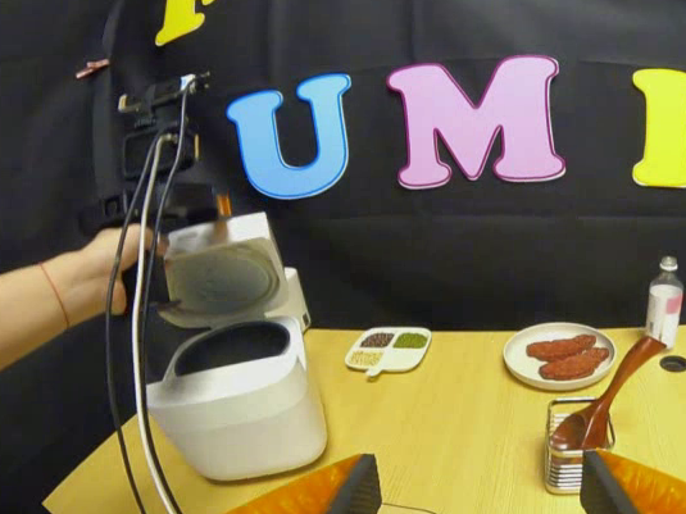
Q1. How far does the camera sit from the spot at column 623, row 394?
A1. 48.0 centimetres

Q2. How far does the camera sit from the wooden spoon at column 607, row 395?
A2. 36.1 centimetres

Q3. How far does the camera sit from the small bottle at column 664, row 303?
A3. 50.9 centimetres

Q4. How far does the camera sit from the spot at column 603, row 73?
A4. 63.5 centimetres

